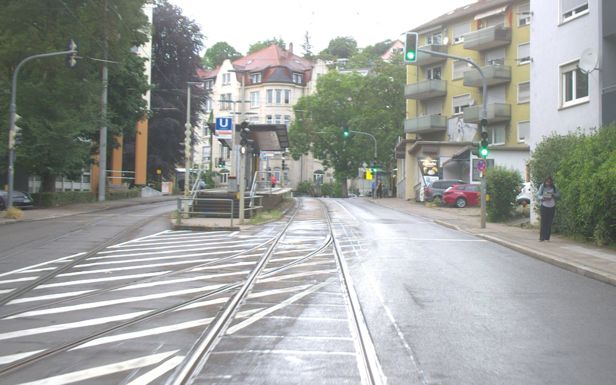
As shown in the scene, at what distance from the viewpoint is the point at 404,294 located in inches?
610

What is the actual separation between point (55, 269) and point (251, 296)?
4.32m

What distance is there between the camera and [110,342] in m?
10.4

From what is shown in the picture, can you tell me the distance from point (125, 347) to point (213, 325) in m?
1.79

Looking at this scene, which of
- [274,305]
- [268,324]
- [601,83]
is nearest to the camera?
[268,324]

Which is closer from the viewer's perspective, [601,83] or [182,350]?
[182,350]

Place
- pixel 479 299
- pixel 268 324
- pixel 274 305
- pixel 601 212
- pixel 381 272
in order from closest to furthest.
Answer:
pixel 268 324, pixel 274 305, pixel 479 299, pixel 381 272, pixel 601 212

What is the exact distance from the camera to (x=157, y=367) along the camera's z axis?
29.7 feet

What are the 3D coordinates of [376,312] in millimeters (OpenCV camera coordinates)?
(800, 1400, 13155)

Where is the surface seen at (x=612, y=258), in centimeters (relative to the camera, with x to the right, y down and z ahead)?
(621, 133, 2289)

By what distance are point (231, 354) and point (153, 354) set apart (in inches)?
27.0

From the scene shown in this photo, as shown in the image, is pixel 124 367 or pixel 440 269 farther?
pixel 440 269

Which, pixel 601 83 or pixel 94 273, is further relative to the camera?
pixel 601 83

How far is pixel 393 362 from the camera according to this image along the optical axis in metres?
9.53

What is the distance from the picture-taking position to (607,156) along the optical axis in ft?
87.0

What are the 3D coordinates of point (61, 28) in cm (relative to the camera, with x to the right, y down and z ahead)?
(-1168, -773, 5316)

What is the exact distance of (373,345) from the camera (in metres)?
10.7

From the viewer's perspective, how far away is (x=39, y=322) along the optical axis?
11.6 meters

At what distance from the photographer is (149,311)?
507 inches

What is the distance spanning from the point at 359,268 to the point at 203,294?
5.12 m

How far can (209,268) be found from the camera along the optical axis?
18.8 m

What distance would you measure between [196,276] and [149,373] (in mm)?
8908

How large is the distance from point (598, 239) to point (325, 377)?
2106 centimetres
